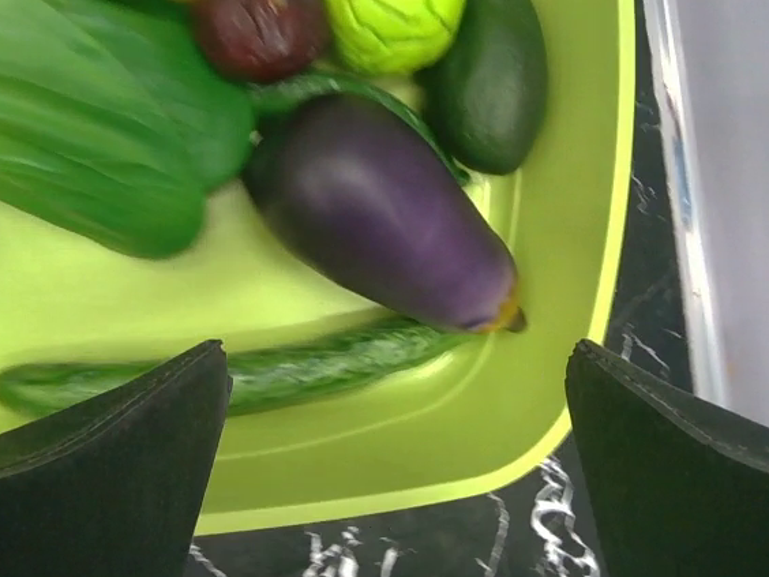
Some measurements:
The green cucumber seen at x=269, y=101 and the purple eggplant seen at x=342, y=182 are five centimetres apart.
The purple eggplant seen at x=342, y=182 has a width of six centimetres.
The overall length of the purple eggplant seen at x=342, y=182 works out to fourteen centimetres.
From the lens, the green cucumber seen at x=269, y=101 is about twenty-four centimetres away.
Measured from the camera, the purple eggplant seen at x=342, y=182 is twenty-two centimetres away.
